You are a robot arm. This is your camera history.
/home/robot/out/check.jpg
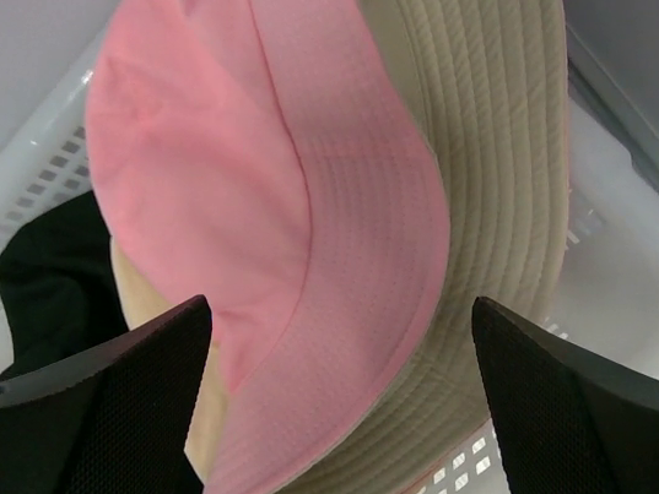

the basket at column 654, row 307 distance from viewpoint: 18.1 cm
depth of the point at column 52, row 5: 22.0 cm
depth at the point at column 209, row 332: 15.1 cm
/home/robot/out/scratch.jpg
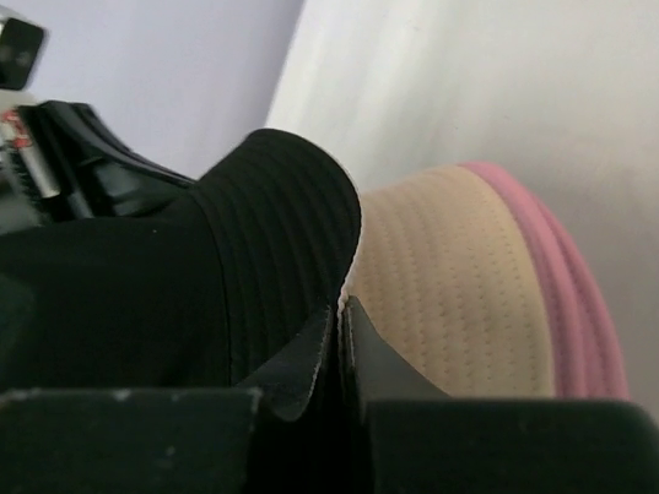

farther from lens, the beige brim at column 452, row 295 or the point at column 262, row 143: the point at column 262, row 143
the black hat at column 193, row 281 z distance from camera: 18.1 cm
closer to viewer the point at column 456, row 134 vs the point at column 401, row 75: the point at column 456, row 134
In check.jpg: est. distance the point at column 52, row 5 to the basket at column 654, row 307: 28.6 cm
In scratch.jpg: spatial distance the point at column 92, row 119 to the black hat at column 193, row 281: 18.4 cm
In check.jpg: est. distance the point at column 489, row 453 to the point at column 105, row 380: 17.0 cm
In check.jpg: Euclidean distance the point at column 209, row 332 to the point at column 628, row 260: 16.5 cm
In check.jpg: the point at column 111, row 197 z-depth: 23.0 cm
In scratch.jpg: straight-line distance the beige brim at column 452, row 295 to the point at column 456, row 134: 24.5 cm
